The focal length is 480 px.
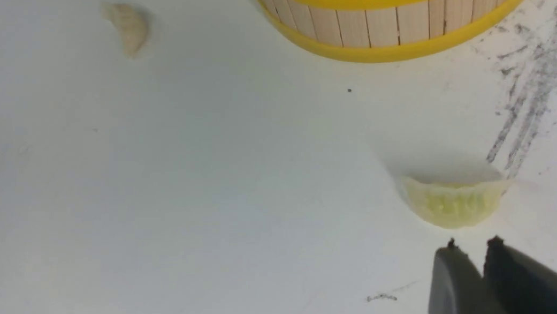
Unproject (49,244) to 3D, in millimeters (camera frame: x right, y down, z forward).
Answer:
(-170, 65, 363)

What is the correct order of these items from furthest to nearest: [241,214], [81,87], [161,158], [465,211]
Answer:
[81,87], [161,158], [241,214], [465,211]

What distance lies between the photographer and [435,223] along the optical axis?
281 millimetres

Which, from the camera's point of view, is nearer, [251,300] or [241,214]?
[251,300]

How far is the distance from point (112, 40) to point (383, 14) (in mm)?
260

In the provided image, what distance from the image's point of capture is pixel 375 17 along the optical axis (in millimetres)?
304

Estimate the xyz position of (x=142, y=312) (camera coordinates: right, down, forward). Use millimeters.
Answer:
(-88, 101, 315)

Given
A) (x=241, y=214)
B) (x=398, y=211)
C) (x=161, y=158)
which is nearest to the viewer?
(x=398, y=211)

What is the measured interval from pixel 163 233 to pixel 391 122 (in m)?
0.173

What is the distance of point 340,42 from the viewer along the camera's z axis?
13.22 inches

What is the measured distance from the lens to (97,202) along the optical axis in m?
0.366

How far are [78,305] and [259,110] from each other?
0.185 meters

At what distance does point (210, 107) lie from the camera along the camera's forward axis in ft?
1.231

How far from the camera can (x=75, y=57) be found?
449mm

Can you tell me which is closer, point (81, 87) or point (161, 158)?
point (161, 158)

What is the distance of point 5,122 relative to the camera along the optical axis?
1.437 feet

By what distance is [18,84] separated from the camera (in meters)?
0.457

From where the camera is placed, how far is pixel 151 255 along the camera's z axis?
332 mm

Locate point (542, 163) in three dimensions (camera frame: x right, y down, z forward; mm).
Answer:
(153, 4, 282)

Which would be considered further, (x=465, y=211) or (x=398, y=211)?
(x=398, y=211)

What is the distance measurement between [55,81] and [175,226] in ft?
0.666

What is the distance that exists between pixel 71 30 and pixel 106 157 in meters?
0.161

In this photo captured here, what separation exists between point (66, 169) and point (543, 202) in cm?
34.0
